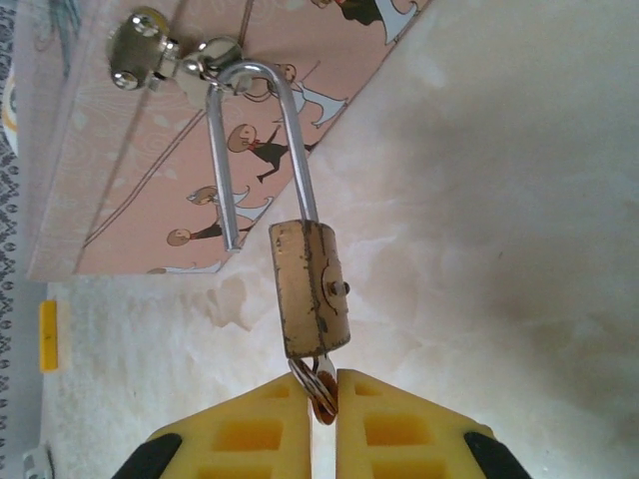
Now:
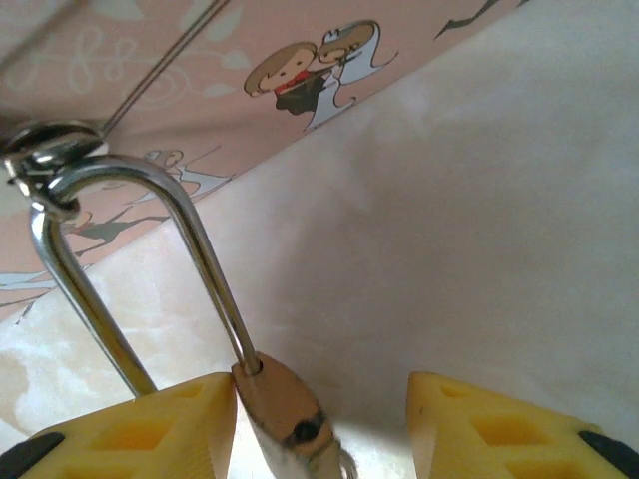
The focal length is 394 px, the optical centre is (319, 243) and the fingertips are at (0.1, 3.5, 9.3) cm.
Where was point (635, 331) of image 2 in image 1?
out of view
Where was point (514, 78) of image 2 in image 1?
out of view
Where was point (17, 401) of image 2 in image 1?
[240, 308]
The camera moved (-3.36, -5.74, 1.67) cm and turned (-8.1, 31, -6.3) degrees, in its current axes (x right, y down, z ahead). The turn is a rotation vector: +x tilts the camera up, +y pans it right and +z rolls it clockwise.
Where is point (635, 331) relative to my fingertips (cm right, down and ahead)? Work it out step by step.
Same point in image 1: out of view, so can't triangulate
Depth ≈ 8.5 cm
Right of the camera = (x − centre x) × depth / focal length = (635 − 319) × 8.5 / 394 = 6.8 cm
Down from the camera = (y − centre y) × depth / focal length = (331 − 243) × 8.5 / 394 = 1.9 cm
From the fingertips = (right, down, depth) − fingertips = (6.8, 1.9, 8.5) − (0.1, 3.5, 9.3) = (6.7, -1.6, -0.8) cm
Would closing now pinch that exact spot? no
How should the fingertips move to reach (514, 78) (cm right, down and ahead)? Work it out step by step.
Same point in image 1: out of view, so can't triangulate
Depth ≈ 9.0 cm
Right of the camera = (x − centre x) × depth / focal length = (514 − 319) × 9.0 / 394 = 4.5 cm
Down from the camera = (y − centre y) × depth / focal length = (78 − 243) × 9.0 / 394 = -3.8 cm
From the fingertips = (right, down, depth) − fingertips = (4.5, -3.8, 9.0) − (0.1, 3.5, 9.3) = (4.4, -7.3, -0.3) cm
Would closing now pinch that exact spot? no
